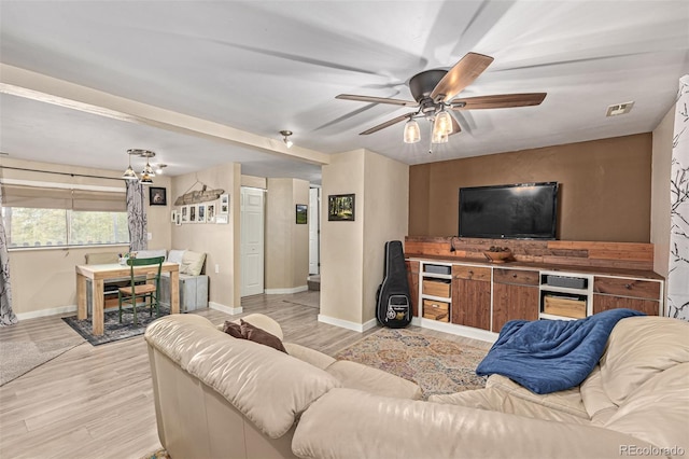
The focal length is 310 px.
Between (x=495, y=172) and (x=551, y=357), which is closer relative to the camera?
(x=551, y=357)

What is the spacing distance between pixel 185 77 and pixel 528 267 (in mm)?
3678

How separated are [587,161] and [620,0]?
2.72m

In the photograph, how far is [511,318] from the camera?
3545mm

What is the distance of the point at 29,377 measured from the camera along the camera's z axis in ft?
9.11

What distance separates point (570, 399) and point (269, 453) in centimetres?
161

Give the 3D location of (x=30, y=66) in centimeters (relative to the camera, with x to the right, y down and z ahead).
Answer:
(-196, -102, 194)

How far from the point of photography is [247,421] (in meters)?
1.11

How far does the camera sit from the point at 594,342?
189cm

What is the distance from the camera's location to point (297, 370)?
1.03 metres

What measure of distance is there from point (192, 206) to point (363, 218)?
135 inches

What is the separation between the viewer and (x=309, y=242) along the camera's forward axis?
7160mm

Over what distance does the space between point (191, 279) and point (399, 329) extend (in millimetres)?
3370

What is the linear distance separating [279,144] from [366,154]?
112cm

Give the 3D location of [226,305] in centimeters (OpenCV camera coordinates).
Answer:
(-187, 120, 492)

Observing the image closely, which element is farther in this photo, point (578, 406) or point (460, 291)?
point (460, 291)

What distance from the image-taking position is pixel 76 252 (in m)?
5.06

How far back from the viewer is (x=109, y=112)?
237 cm

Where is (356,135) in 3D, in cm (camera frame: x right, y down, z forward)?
(14, -103, 339)

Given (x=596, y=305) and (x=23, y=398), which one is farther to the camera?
(x=596, y=305)

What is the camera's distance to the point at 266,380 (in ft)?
3.39

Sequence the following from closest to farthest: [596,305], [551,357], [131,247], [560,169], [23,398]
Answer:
1. [551,357]
2. [23,398]
3. [596,305]
4. [560,169]
5. [131,247]

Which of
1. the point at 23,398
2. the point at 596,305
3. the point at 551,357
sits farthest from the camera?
the point at 596,305
